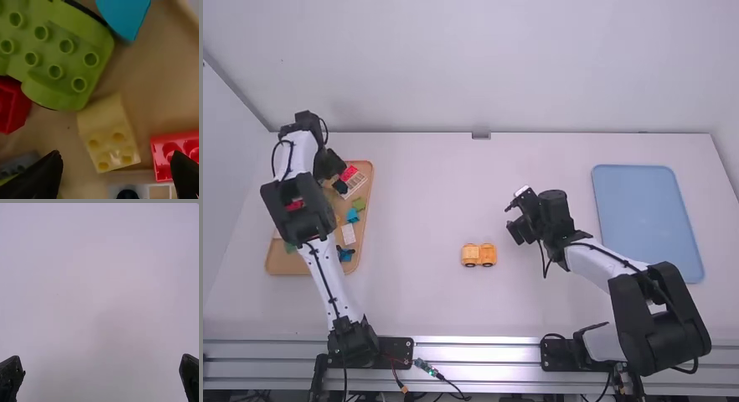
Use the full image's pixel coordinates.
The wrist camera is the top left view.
Find the gripper displacement, left-right and up-down in the camera view, that aligns it with the red brick @ x=0, y=103.
73 millimeters left, 26 millimeters up
If I want the jaws centered on the yellow block @ x=109, y=134 vertically in the wrist view, how far up or down do I go?
4 millimeters up
How far forward of the tool tip is the red block @ x=198, y=151, along the tool axis?
14 millimeters
If the end effector travels 10 millimeters straight along where it's pointed, does it stop short of the red brick @ x=0, y=103? Reply YES or NO.
YES
The red block @ x=198, y=151 right of the gripper? Reply YES or NO.
YES
How far should you strafe to line up with the yellow block @ x=109, y=134?
4 millimeters left
What's the depth of the yellow block @ x=109, y=134 in this frame?
109 millimeters
